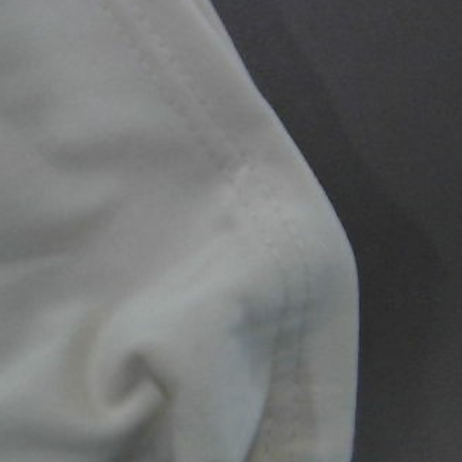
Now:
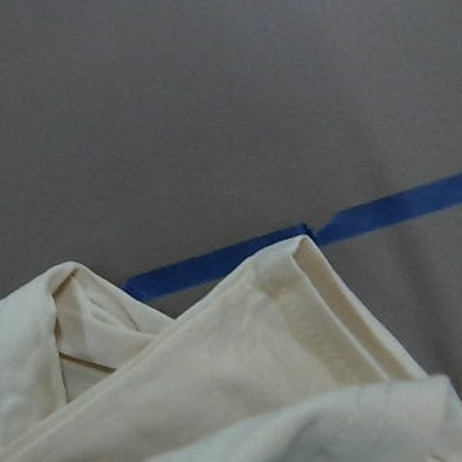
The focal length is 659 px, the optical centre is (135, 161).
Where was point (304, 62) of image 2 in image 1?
out of view
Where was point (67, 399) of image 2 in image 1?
out of view
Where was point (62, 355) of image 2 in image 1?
out of view
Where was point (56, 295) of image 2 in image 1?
out of view
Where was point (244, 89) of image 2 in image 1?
out of view
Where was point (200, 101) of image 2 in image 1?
out of view
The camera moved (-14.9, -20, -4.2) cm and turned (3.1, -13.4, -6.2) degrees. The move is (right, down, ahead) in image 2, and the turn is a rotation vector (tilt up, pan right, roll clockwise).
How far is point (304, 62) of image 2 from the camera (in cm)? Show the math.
In image 1: out of view, so can't triangulate
Depth ≈ 24.1 cm
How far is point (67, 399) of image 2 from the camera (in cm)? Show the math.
In image 1: out of view, so can't triangulate
Depth ≈ 23.5 cm
